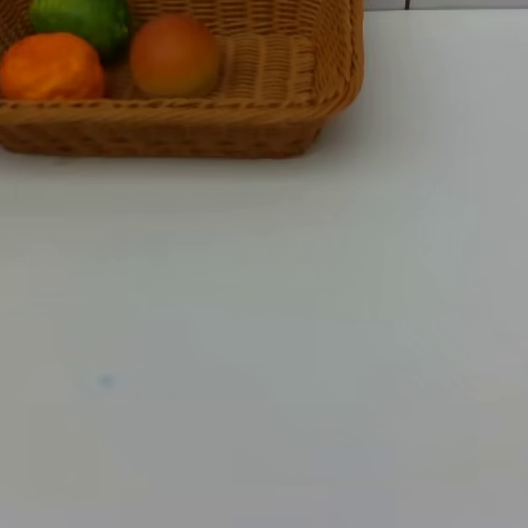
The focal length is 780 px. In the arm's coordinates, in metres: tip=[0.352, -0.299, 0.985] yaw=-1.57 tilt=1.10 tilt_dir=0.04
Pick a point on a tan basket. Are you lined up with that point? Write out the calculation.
Tan basket: at (142, 134)
Spot straight below the gripper: below the picture
Gap right in the picture ≈ -0.084 m
Gap up in the picture ≈ 0.337 m
Picture right, in the arm's axes = (cos(yaw), sin(yaw)) = (cos(-1.57), sin(-1.57)) = (0.001, -1.000)
Picture up, in the arm's axes = (-sin(yaw), cos(yaw)) = (1.000, 0.001)
Move = gap right × picture right + gap up × picture up = -0.084 × (0.001, -1.000) + 0.337 × (1.000, 0.001) = (0.337, 0.084) m
New position = tip + move = (0.352, -0.299) + (0.337, 0.084) = (0.689, -0.215) m
Distance to move = √(0.337² + 0.084²) = 0.347 m
Lined up (within 0.02 m)? 0.347 ≥ 0.02, so no
